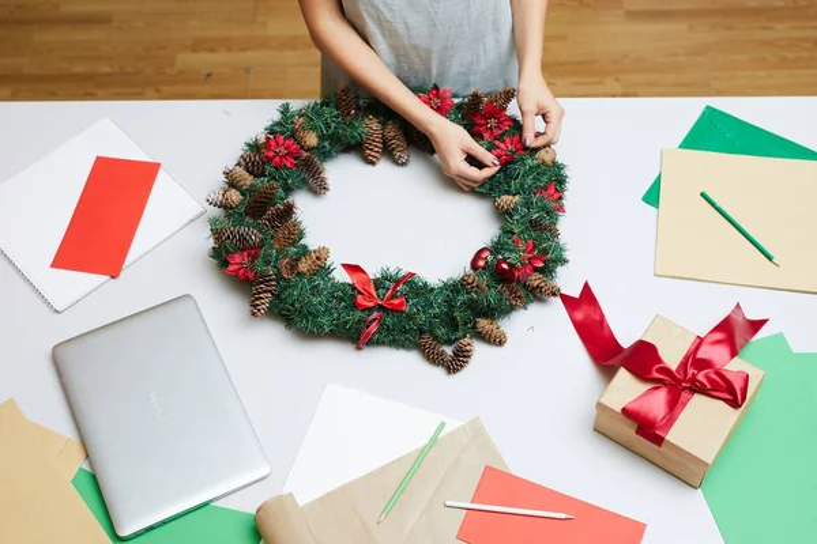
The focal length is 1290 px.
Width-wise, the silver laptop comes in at 1 ft.
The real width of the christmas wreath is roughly 2 ft.
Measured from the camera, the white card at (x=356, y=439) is 6 ft away.
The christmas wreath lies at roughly 6 ft from the camera.
